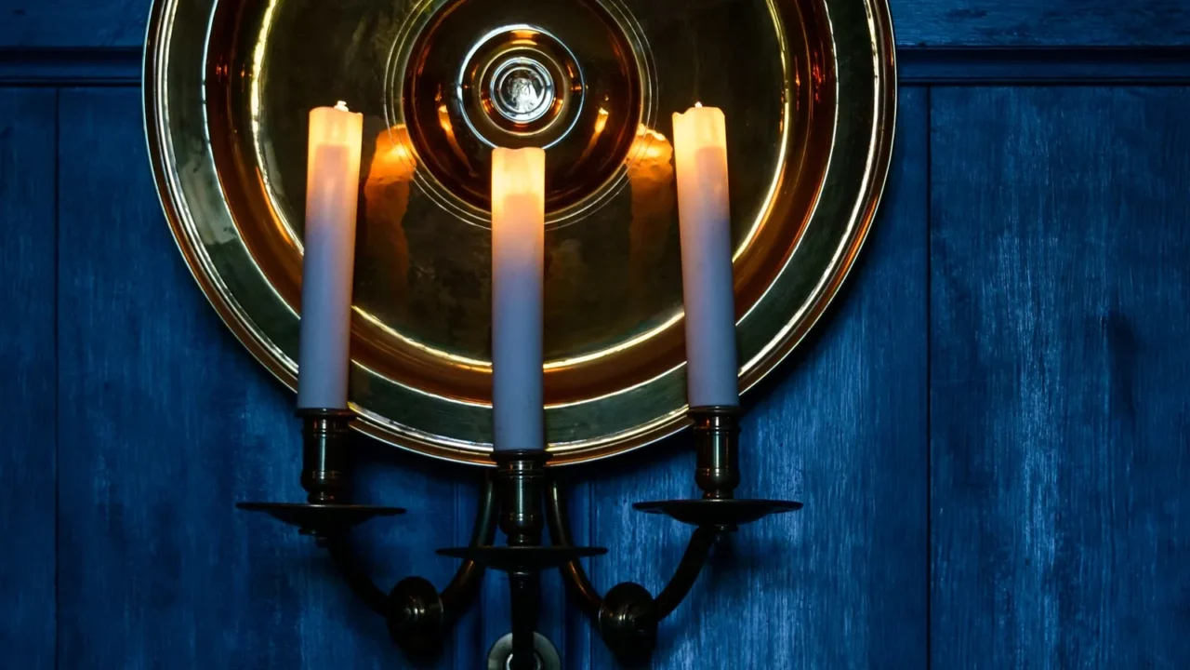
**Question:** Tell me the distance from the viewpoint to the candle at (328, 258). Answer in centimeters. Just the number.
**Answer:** 121.0

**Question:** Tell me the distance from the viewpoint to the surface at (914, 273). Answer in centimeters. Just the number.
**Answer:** 132.1

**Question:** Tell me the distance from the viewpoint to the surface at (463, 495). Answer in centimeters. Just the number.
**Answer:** 130.3

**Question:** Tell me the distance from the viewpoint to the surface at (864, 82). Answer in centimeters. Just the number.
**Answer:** 127.5

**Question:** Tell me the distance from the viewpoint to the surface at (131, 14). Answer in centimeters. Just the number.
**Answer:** 133.6

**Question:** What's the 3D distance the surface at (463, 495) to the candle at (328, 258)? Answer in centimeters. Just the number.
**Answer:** 20.5

